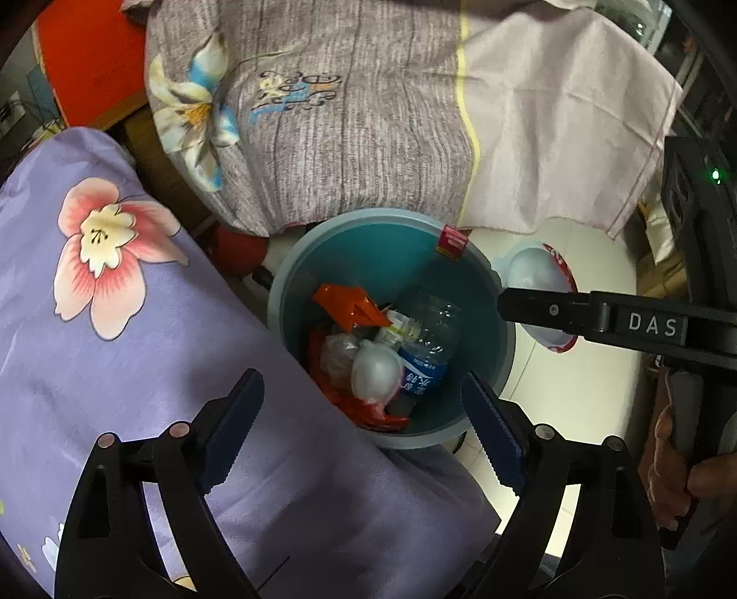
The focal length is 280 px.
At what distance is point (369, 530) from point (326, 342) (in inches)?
8.08

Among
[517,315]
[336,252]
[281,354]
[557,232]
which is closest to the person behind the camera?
[517,315]

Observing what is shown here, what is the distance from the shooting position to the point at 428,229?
296mm

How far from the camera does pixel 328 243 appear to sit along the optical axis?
0.282 m

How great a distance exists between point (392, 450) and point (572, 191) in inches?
19.80

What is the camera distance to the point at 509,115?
1.037ft

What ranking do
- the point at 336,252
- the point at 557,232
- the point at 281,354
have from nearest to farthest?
the point at 281,354 < the point at 336,252 < the point at 557,232

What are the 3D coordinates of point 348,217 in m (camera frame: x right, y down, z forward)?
(-0.012, -0.082, 0.276)

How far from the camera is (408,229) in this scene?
30.3 cm

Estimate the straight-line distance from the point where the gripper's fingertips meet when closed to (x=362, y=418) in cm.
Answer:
10.7

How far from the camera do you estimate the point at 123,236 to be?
147 mm

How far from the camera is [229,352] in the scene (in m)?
0.146

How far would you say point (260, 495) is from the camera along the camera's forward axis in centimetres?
11.4

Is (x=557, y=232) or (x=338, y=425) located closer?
(x=338, y=425)

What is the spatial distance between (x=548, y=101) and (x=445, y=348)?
393mm

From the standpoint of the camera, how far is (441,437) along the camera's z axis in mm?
200

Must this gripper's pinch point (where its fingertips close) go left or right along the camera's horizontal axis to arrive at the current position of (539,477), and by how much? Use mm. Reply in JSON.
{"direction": "right", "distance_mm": 44}

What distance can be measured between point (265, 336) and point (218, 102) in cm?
38.6

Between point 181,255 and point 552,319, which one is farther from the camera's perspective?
point 181,255

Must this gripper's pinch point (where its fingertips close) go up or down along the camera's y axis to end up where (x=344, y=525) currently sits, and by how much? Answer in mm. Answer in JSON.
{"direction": "down", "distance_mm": 84}

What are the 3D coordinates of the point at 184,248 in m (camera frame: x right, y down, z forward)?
(-0.148, -0.042, 0.202)

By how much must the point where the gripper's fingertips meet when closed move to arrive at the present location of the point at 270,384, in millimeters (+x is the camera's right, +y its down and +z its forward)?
(-50, 13, 17)

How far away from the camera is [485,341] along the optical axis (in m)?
0.280

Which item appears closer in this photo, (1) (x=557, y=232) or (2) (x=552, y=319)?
(2) (x=552, y=319)

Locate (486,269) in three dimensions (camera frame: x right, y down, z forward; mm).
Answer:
(133, -31, 277)

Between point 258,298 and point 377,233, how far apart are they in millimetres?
484

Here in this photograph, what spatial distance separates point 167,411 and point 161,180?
463mm
